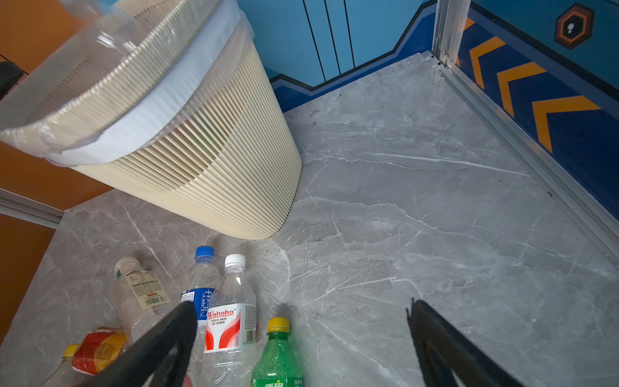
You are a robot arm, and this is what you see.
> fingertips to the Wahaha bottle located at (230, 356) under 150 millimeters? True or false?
False.
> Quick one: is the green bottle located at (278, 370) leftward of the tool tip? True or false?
True.
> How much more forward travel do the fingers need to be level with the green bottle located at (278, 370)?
Approx. 76 millimeters.
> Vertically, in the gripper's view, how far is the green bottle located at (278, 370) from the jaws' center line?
Down: 206 millimeters.
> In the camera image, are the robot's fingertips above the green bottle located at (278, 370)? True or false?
True.
